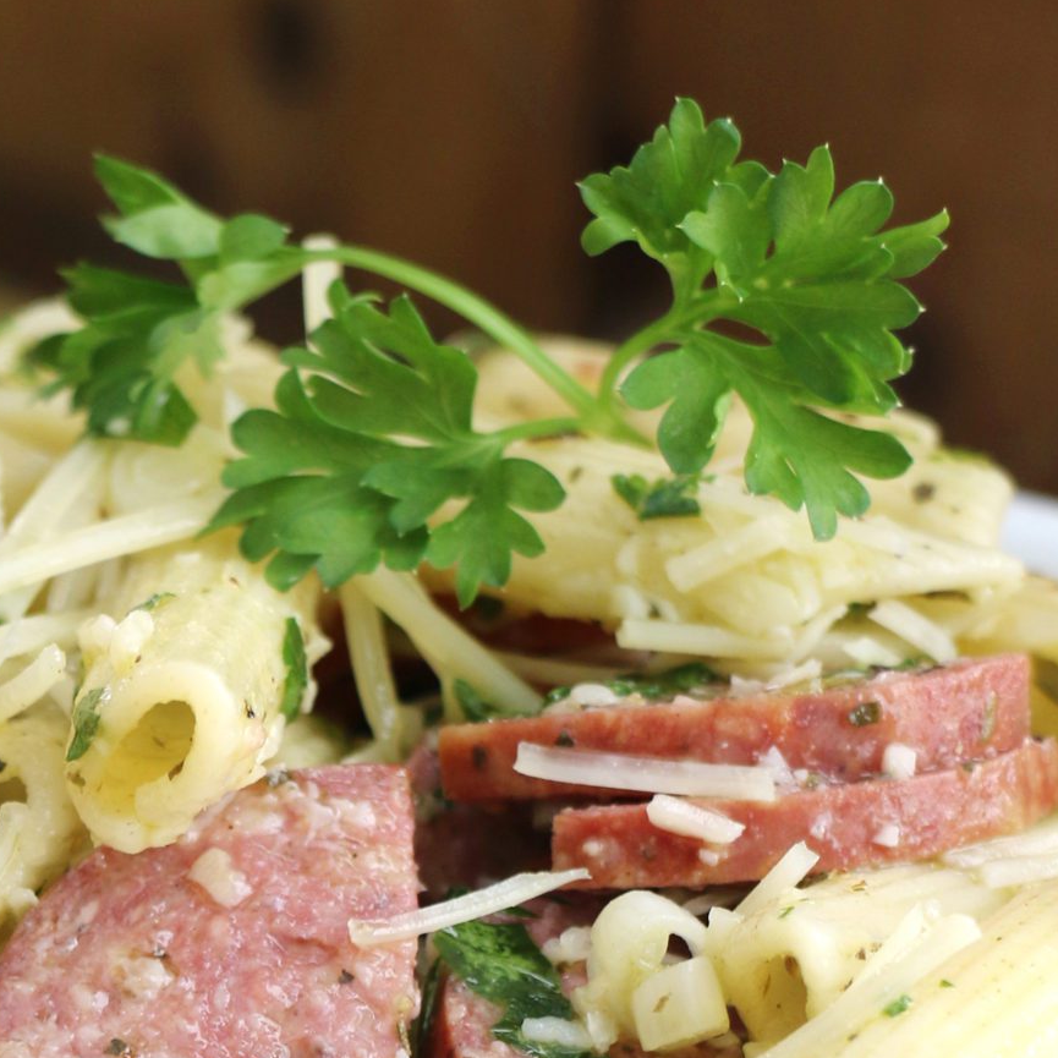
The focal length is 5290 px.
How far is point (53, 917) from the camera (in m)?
0.349
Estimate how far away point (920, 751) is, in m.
0.358
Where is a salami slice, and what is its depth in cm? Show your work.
Location: (761, 725)
Edge pixels: (440, 757), (1024, 700)
Size in pixels = √((1024 - 440)² + (757 - 700)²) = 587 px
Physical size ≈ 3.9 cm
Depth = focal length × physical size / size in pixels = 5290 × 3.9 / 587 = 35.1 cm
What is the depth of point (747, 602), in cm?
36.6
